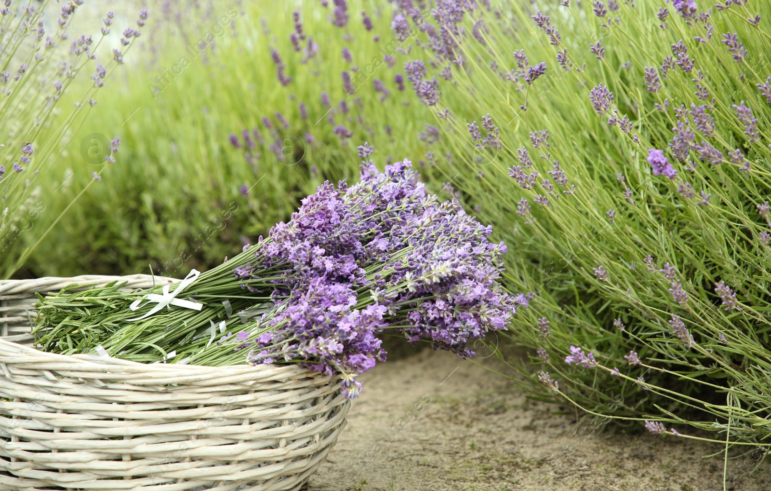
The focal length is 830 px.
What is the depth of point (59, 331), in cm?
67.0
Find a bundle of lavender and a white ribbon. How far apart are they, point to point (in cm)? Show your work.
Bundle of lavender: at (313, 290), depth ≈ 59.9 cm
White ribbon: at (169, 297), depth ≈ 66.9 cm
Gap across the image ≈ 12.3 cm
Depth gap = 66.9 - 59.9 = 7.0 cm
Straight-line distance = √(gap across the image² + depth gap²) = √(12.3² + 7.0²) = 14.2 cm
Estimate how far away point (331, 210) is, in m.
0.640
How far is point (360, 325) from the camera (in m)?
0.594
